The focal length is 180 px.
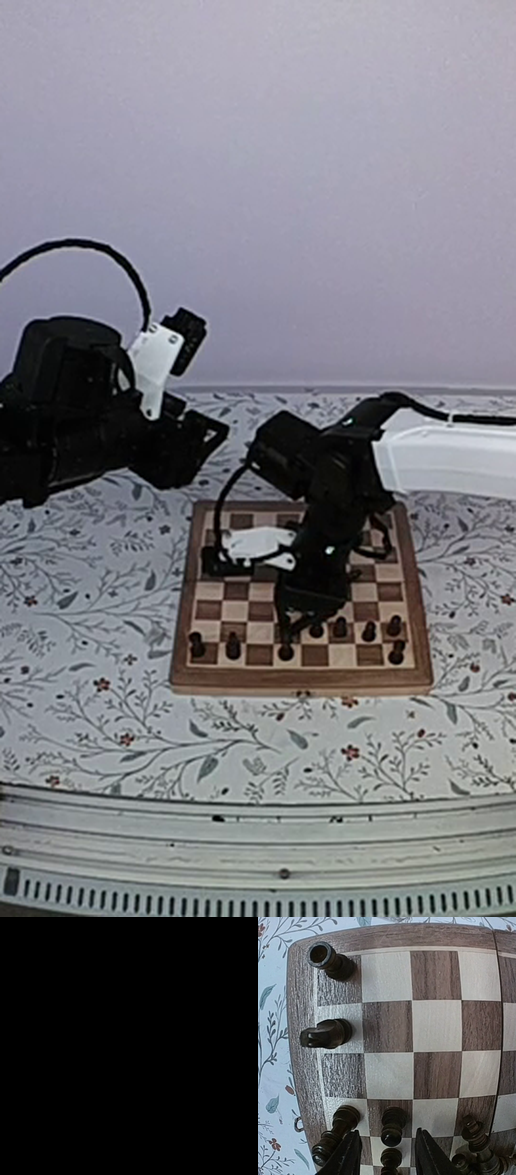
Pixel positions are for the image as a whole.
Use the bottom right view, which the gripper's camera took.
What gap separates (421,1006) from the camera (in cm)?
10.4

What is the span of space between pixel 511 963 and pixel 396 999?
8.1 centimetres

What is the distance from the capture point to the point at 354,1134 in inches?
3.49

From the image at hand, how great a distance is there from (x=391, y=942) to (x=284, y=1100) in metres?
0.16

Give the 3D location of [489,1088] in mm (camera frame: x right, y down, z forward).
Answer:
(68, 28, 106)

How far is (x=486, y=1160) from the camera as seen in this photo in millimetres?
99

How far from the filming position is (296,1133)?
15.7 cm

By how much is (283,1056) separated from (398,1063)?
0.10 meters

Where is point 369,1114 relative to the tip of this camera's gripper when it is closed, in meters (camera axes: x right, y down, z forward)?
(-0.012, -0.005, 0.024)

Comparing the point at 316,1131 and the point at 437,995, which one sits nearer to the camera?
the point at 437,995

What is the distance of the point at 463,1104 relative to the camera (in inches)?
4.30

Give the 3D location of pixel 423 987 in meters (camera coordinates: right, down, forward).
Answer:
(0.021, -0.034, 0.102)

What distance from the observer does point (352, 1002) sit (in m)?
0.11

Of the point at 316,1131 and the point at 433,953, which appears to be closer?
the point at 433,953

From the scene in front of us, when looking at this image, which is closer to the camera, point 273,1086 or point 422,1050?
point 422,1050

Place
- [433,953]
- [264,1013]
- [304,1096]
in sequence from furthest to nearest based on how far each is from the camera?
[264,1013]
[304,1096]
[433,953]

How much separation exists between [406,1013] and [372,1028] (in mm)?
22

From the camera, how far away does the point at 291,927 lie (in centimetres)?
12.8

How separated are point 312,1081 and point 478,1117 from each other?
4.65 inches

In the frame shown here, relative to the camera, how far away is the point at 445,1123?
11.2cm

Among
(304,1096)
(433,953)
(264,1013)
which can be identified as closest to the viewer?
(433,953)

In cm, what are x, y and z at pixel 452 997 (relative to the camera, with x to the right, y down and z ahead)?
(3.8, -2.9, 10.1)

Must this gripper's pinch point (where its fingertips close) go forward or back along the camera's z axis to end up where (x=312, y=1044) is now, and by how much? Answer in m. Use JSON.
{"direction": "back", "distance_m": 0.019}

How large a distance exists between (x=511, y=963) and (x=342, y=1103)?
0.15m

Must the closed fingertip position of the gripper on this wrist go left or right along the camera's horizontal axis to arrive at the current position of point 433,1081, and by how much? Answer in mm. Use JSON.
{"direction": "right", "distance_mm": 29}

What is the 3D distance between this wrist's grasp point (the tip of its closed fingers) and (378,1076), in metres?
0.04

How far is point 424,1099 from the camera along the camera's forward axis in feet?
0.37
